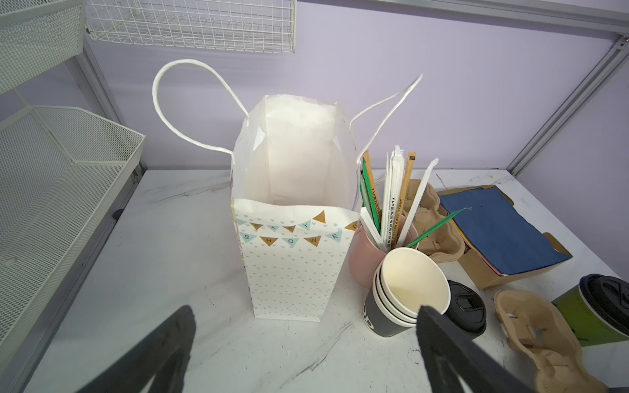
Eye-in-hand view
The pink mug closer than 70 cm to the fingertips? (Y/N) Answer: Y.
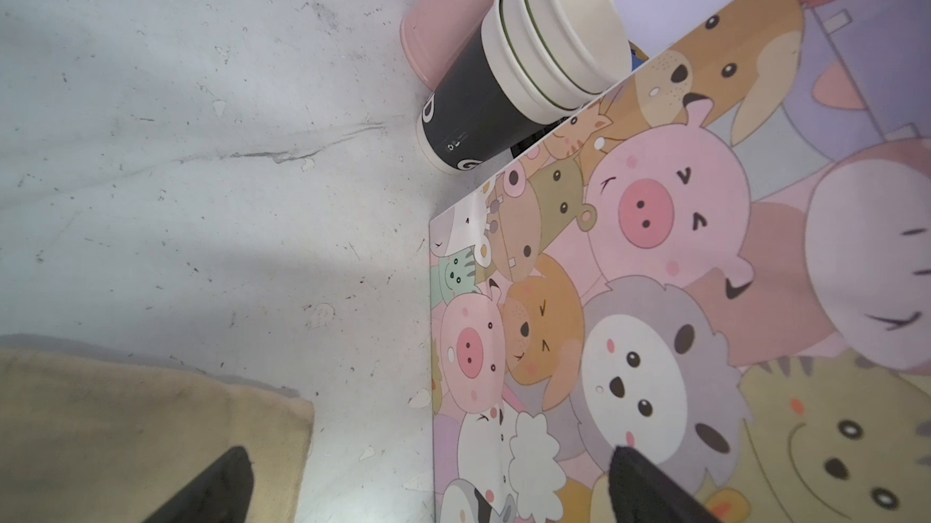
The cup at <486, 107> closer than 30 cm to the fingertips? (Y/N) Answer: Y.
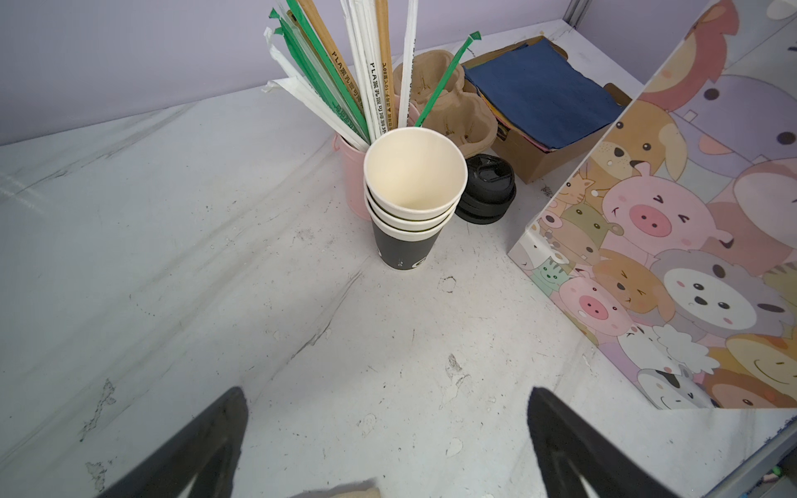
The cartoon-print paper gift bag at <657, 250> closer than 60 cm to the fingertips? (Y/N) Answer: Y.
